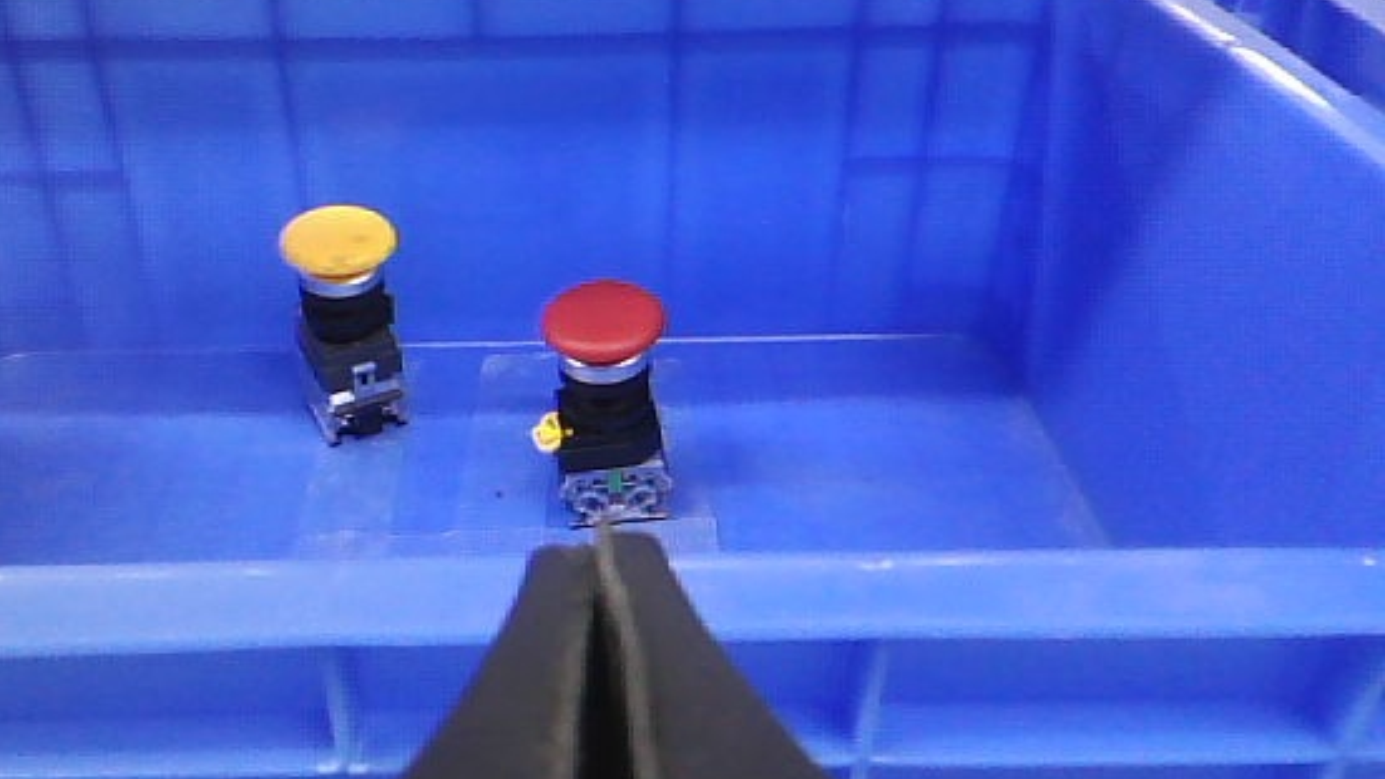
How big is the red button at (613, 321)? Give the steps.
Physical size ~ 3.7 cm
Edges: (544, 321), (664, 321)
Size in the image = 664 - 544 = 120 px
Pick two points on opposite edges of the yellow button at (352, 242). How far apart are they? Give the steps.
Physical size ~ 3.9 cm
Edges: (280, 242), (395, 242)
Size in the image = 395 - 280 = 115 px
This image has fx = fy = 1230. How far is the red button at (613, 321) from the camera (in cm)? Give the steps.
Distance = focal length * physical size / size in the image = 1230 * 3.7 / 120 = 37.9 cm
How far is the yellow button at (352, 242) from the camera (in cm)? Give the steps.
Distance = focal length * physical size / size in the image = 1230 * 3.9 / 115 = 41.7 cm
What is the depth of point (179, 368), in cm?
48.9
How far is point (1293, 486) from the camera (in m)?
0.29
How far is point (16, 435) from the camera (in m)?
0.45
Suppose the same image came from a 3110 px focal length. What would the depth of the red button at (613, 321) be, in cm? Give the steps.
Distance = focal length * physical size / size in the image = 3110 * 3.7 / 120 = 95.9 cm
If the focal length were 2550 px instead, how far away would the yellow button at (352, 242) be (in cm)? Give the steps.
Distance = focal length * physical size / size in the image = 2550 * 3.9 / 115 = 86.5 cm
